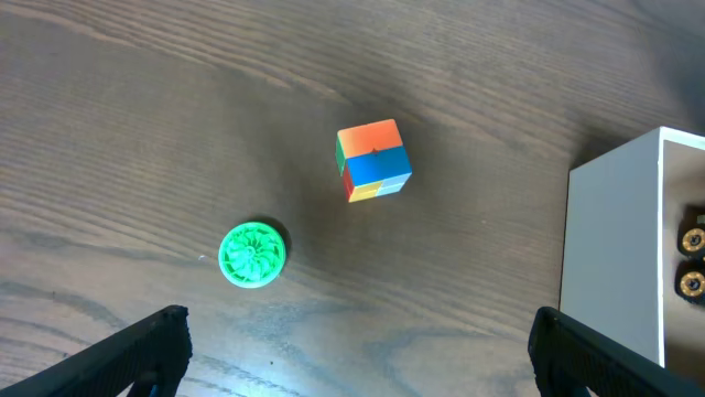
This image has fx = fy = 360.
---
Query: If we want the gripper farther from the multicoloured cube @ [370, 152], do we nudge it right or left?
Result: left
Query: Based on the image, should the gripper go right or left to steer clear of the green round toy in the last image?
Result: right
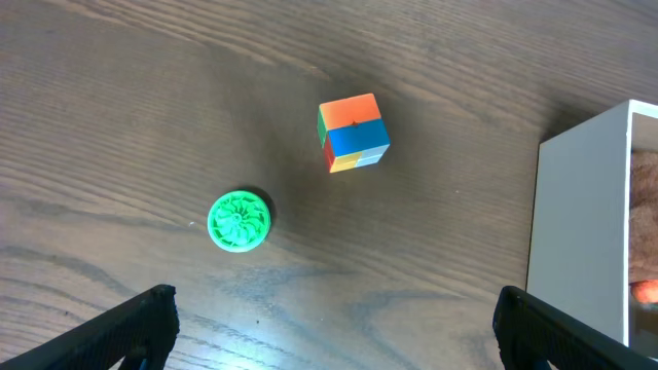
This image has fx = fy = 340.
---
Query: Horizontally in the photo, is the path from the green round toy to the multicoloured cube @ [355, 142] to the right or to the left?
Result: right
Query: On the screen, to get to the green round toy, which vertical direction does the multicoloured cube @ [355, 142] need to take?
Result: down
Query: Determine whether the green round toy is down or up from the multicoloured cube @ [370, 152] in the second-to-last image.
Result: down
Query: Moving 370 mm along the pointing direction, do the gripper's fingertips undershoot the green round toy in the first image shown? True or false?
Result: false
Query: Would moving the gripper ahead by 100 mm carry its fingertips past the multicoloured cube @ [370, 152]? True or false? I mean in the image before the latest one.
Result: false
